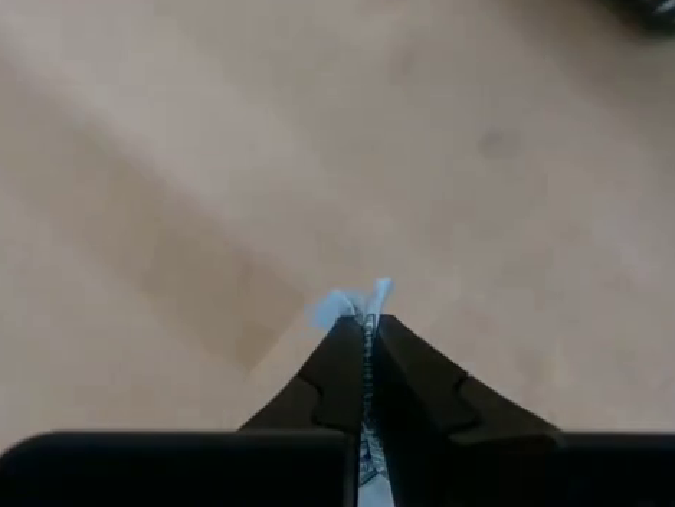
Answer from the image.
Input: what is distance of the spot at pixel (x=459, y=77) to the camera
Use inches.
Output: It's roughly 7.7 in from the lens.
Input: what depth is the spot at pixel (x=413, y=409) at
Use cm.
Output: It's 6.8 cm away.
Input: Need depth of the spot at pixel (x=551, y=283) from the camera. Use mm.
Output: I'd say 207 mm.
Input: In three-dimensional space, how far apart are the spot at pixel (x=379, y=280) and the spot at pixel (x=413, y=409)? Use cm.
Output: Close to 13.4 cm.
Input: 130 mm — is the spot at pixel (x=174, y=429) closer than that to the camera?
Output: No.
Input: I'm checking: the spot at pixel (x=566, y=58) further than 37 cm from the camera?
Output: No.
